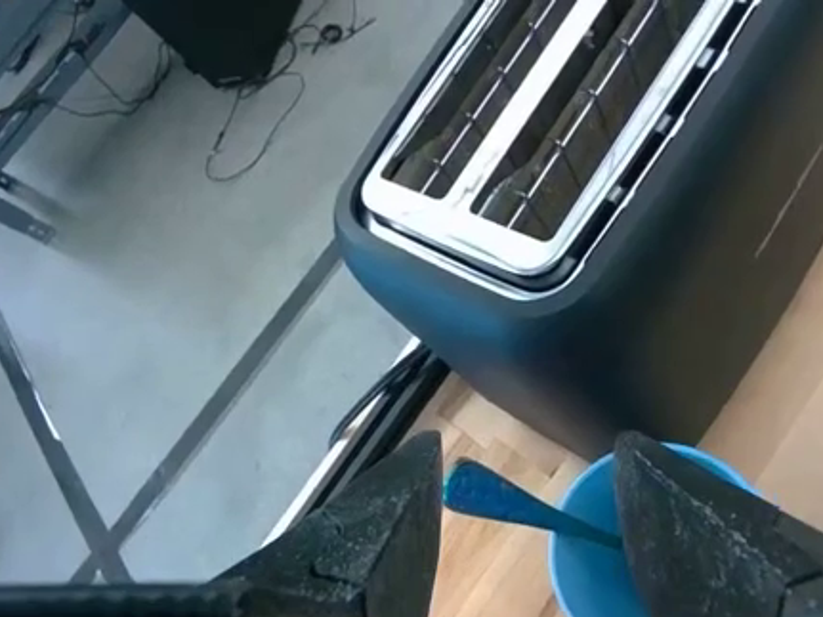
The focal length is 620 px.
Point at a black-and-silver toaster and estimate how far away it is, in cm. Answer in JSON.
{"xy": [623, 249], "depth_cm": 18.4}
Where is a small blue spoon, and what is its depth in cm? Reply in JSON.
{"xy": [506, 501], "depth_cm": 21.1}
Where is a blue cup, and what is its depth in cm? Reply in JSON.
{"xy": [592, 585], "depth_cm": 23.6}
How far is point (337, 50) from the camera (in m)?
2.144
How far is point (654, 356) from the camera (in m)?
0.217
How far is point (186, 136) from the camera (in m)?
2.336
